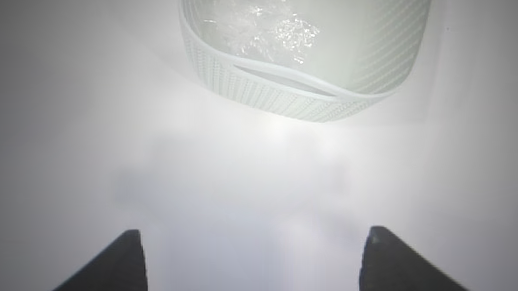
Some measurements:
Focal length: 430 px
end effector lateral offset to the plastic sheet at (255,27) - 7 mm right
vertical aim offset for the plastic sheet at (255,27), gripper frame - 24 mm up
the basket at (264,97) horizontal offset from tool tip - 11 mm right
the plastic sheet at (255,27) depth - 321 mm
